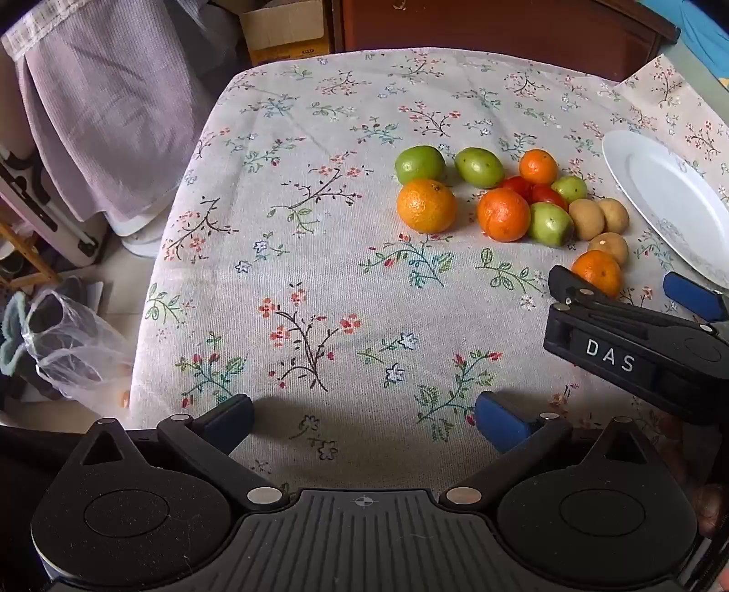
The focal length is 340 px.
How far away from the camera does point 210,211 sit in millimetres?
209

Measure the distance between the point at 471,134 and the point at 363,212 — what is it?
12.9 cm

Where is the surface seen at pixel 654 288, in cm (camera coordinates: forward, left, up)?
(17.8, -20.8, 1.9)

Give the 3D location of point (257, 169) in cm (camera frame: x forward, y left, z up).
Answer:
(23.0, 8.1, 10.9)

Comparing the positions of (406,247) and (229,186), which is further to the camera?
(229,186)

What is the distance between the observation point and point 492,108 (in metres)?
0.268

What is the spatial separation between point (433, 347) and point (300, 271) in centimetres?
8.3

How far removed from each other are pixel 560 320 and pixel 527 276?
65mm

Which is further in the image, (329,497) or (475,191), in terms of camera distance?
(475,191)

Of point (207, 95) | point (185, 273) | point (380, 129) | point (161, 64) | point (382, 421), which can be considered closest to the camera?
point (382, 421)

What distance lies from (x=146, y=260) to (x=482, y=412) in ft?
2.360

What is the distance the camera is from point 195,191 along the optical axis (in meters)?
0.219

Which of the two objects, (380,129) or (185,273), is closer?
(185,273)

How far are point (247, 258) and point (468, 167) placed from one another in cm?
15.3

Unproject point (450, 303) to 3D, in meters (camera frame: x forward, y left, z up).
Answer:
(0.177, -0.045, 0.006)

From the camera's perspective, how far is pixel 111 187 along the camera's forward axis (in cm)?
39.9

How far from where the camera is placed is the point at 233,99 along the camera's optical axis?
0.921 ft

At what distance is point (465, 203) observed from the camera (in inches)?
8.33

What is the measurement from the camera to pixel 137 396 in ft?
0.498

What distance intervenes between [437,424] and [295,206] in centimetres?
15.7

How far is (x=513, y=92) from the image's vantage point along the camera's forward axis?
285 mm

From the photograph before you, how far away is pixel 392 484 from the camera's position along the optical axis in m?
0.136

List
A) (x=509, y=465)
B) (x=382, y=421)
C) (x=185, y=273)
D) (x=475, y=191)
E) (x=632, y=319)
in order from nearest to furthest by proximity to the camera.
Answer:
(x=509, y=465), (x=632, y=319), (x=382, y=421), (x=185, y=273), (x=475, y=191)
